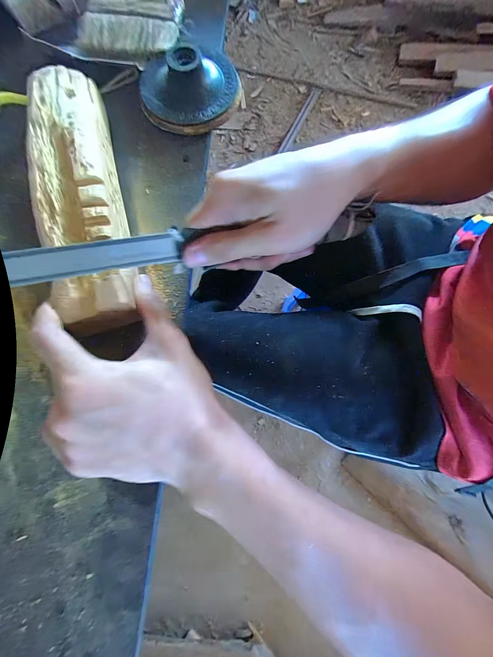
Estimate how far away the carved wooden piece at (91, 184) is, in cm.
20.8
